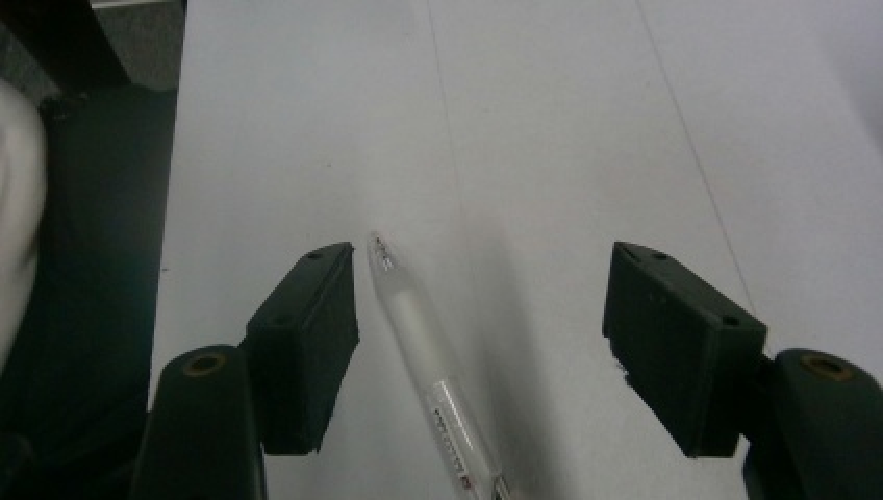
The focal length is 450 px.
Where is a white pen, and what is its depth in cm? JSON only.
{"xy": [427, 353], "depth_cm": 14.7}
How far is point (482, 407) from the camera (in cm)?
14.1
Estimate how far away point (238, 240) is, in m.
0.163
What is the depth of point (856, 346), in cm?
14.5
